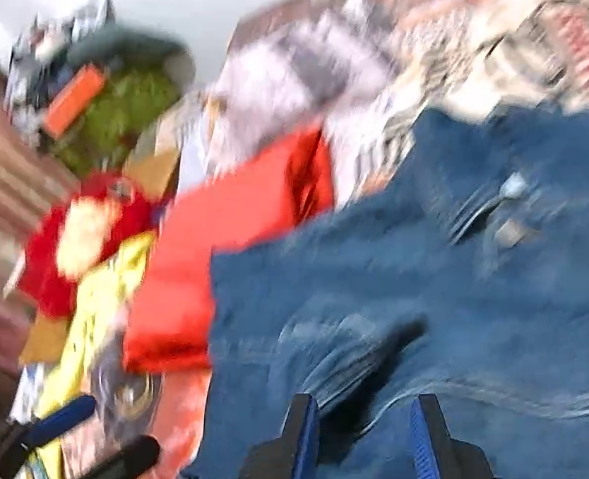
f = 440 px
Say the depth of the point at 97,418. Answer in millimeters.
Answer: Close to 435 mm.
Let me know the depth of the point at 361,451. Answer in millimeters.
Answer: About 222 mm.
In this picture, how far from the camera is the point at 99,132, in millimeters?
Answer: Somewhere near 1501 mm.
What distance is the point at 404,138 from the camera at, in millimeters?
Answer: Around 401 mm.
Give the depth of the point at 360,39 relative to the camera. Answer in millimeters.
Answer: Estimated at 607 mm.
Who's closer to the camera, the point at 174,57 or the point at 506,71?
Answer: I'd say the point at 506,71.
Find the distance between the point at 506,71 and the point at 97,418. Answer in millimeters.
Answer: I'd say 610 mm.
